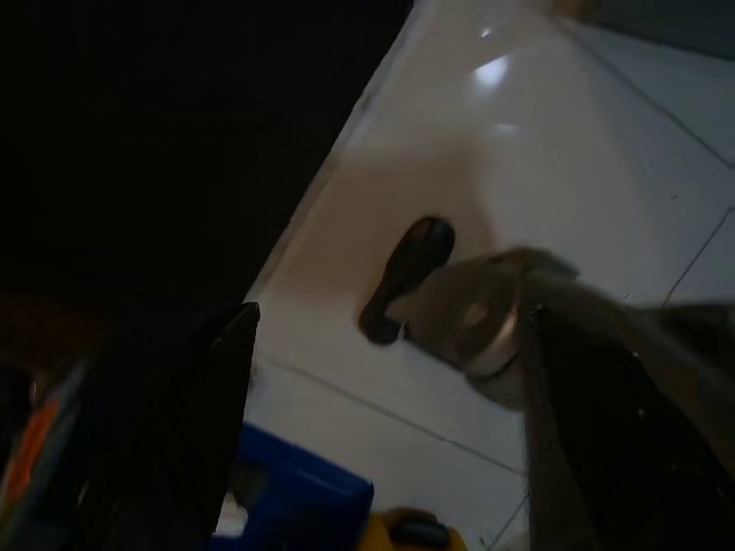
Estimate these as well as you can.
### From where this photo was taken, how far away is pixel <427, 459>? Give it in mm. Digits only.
744

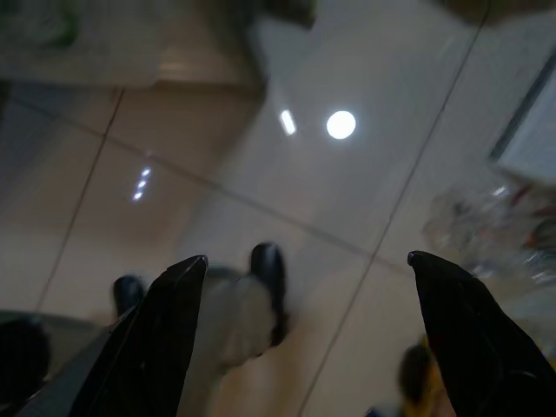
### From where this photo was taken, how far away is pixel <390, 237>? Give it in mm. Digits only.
639

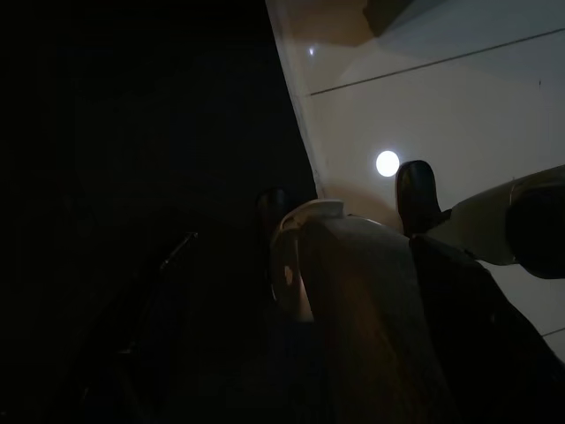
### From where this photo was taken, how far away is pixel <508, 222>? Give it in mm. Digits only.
346

